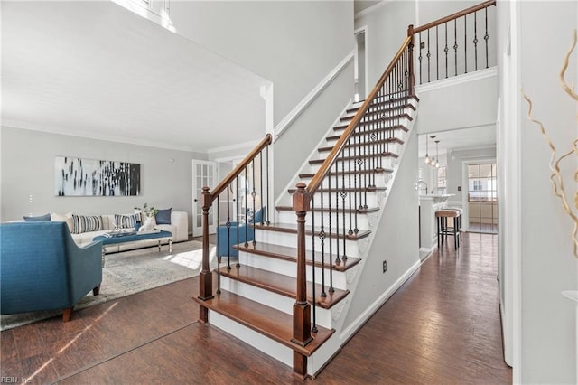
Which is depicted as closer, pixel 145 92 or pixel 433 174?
pixel 145 92

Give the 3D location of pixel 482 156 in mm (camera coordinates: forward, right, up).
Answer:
(7016, 5321, 980)

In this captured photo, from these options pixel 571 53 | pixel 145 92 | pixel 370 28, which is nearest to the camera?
pixel 571 53

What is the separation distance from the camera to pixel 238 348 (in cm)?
198

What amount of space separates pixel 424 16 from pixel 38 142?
7.98 m

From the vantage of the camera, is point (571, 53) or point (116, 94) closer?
point (571, 53)

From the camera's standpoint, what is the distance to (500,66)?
246 centimetres

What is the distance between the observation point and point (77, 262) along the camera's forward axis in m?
2.45

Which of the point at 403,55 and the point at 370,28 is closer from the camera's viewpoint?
the point at 403,55

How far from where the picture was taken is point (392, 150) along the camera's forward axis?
306cm

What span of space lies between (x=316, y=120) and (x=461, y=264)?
3268 millimetres

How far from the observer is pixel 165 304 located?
278 cm

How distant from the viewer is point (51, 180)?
5.05 metres

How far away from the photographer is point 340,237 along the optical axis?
2328mm

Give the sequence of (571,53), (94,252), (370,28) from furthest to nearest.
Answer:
(370,28) → (94,252) → (571,53)

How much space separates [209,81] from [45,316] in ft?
9.88

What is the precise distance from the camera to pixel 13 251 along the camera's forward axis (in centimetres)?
221

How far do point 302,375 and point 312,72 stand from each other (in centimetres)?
365

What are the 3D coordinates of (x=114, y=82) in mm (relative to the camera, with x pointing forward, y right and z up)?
(3084, -2110, 1325)

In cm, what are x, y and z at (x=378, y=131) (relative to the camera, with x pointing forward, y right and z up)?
(332, 117, 79)

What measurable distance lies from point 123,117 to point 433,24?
204 inches

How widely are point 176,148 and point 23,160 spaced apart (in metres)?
2.98

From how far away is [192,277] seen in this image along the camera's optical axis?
3641 millimetres
